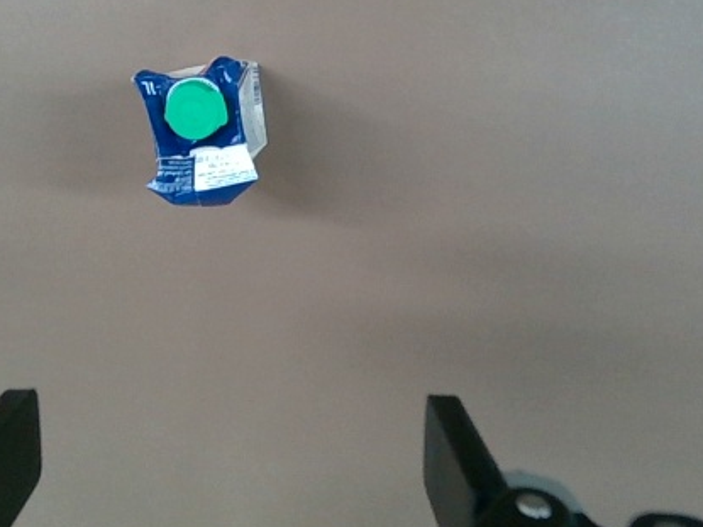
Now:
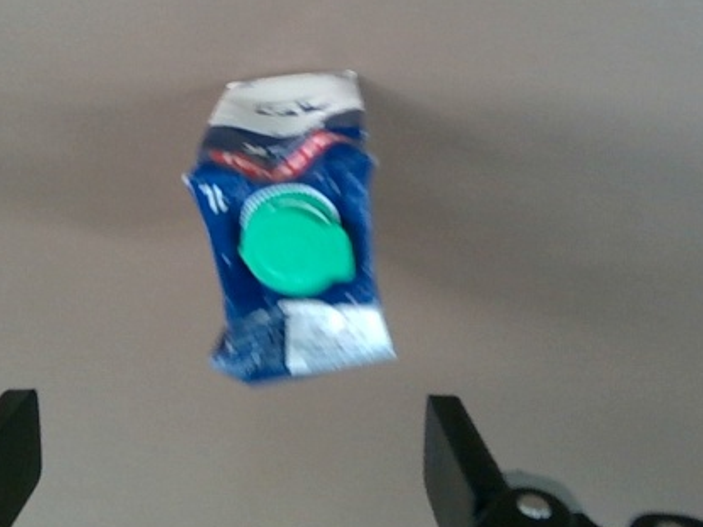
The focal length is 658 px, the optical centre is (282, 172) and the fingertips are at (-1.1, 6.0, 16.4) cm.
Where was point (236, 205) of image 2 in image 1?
[162, 91]
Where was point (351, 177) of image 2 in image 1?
[227, 77]
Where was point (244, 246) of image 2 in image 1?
[167, 113]
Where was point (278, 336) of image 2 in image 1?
[189, 171]
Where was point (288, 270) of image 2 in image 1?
[192, 124]
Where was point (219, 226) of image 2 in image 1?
[152, 104]
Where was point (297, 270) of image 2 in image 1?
[197, 124]
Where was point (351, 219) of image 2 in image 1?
[228, 99]
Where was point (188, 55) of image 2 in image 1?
[136, 54]
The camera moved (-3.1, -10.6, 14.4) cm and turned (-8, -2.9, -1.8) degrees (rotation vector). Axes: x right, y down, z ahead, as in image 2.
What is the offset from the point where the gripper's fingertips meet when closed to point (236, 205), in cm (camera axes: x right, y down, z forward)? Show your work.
Same point in image 1: (162, 91)
Lens distortion: small
With the camera's turn undone = (162, 91) rotated by (8, 2.9, 1.8) degrees = (197, -7)
Disparity in y = -7 - 205 = -212 px
Pixels from centre = -7 - 172 = -179 px
Depth = (focal length * move down - pixels from centre * move ahead) / disparity = (658 * (-10.6) - (-179) * 14.4) / (-212) = (-6974.8 - (-2577.6)) / (-212) = -4397.2 / (-212) = 20.7 cm
Right of the camera = (x - centre x) * depth / focal length = (236 - 282) * 20.7 / 658 = -1.4 cm
Down from the camera = (y - centre y) * depth / focal length = (205 - 172) * 20.7 / 658 = 1.0 cm
From the fingertips = (right, down, depth) - fingertips = (-1.4, 1.0, 20.7) - (-1.1, 6.0, 16.4) = (-0.3, -5.0, 4.3) cm
Between the fingers? no
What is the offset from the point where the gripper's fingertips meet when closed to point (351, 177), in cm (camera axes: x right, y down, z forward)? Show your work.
Same point in image 1: (227, 77)
Lens distortion: small
With the camera's turn undone = (227, 77) rotated by (8, 2.9, 1.8) degrees = (264, -20)
Disparity in y = -20 - 177 = -197 px
Pixels from centre = -20 - 172 = -192 px
Depth = (focal length * move down - pixels from centre * move ahead) / disparity = (658 * (-10.6) - (-192) * 14.4) / (-197) = (-6974.8 - (-2764.8)) / (-197) = -4210 / (-197) = 21.4 cm
Right of the camera = (x - centre x) * depth / focal length = (351 - 282) * 21.4 / 658 = 2.2 cm
Down from the camera = (y - centre y) * depth / focal length = (177 - 172) * 21.4 / 658 = 0.2 cm
From the fingertips = (right, down, depth) - fingertips = (2.2, 0.2, 21.4) - (-1.1, 6.0, 16.4) = (3.3, -5.8, 5.0) cm
Between the fingers? no
